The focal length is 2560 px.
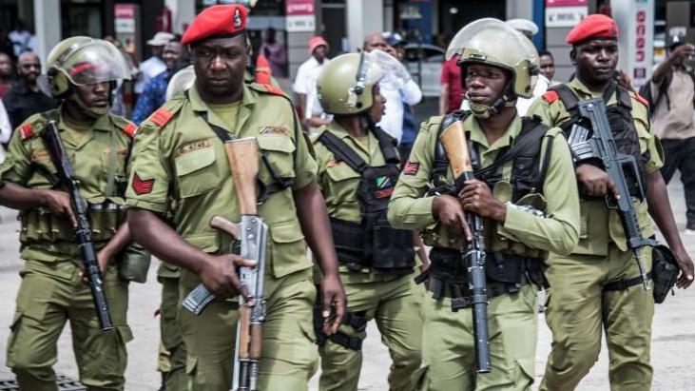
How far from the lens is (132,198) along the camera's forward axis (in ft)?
27.8

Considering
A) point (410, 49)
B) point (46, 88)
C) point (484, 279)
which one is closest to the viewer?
point (484, 279)

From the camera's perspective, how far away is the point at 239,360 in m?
8.05

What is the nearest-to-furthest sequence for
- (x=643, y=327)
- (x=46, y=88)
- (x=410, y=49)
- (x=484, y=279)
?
(x=484, y=279)
(x=643, y=327)
(x=46, y=88)
(x=410, y=49)

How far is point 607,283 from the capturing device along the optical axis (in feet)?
35.7

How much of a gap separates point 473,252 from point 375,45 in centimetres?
1131

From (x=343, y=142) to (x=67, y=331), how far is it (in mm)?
5346

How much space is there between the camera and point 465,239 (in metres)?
8.61

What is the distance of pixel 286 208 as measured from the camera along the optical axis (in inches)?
344

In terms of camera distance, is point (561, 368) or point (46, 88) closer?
point (561, 368)

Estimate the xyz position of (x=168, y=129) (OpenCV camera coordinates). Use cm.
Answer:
(-60, -22, 855)

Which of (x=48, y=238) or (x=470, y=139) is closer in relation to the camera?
(x=470, y=139)

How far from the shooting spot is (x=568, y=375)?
10.8 m

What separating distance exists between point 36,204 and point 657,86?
485 inches

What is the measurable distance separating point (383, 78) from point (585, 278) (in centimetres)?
241

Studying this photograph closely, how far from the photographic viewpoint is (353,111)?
38.4ft

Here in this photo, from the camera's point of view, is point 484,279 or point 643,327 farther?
point 643,327

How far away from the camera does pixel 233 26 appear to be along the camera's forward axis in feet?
27.9

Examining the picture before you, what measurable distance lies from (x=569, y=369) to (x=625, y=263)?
51 centimetres

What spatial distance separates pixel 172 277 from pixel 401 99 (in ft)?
26.7

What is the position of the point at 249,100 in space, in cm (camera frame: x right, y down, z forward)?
(-33, -32, 874)

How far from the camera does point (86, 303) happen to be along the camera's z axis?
11.2 m

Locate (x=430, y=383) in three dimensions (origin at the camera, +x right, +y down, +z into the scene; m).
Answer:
(0.28, 0.65, 8.83)
